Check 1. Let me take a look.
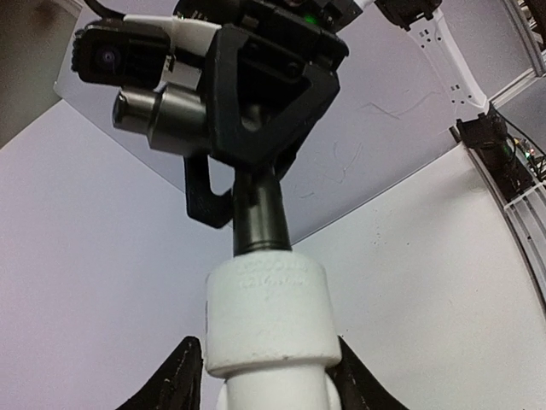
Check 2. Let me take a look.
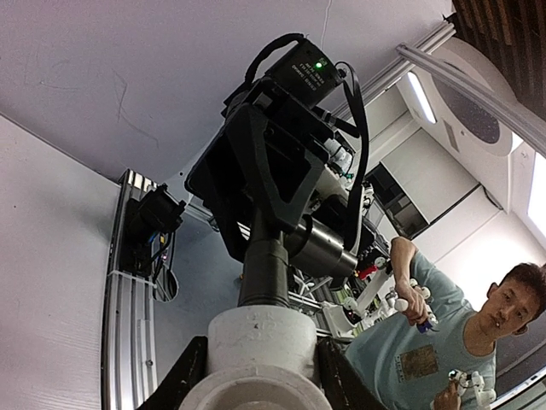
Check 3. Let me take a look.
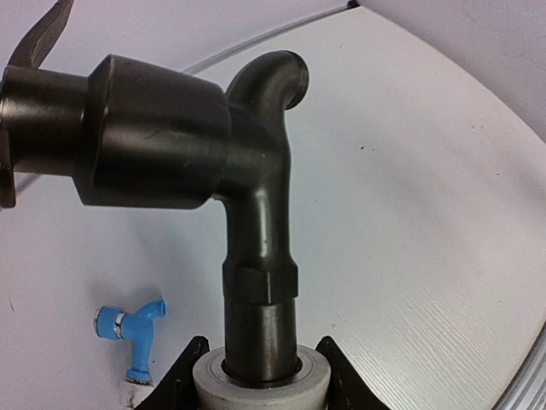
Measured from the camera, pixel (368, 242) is 0.34 metres away.
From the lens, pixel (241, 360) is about 0.06 metres away.
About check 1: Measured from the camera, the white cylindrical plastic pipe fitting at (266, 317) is 0.08 metres away.
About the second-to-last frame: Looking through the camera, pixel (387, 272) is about 1.00 metres away.
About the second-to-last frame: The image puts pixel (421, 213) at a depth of 4.66 metres.
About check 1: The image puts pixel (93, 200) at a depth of 0.72 metres.
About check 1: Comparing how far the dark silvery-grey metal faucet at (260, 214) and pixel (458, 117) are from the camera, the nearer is the dark silvery-grey metal faucet at (260, 214).
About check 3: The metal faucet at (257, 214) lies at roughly 0.07 metres from the camera.
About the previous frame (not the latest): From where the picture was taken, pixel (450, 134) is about 3.86 metres away.
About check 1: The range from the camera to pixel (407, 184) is 0.70 metres.
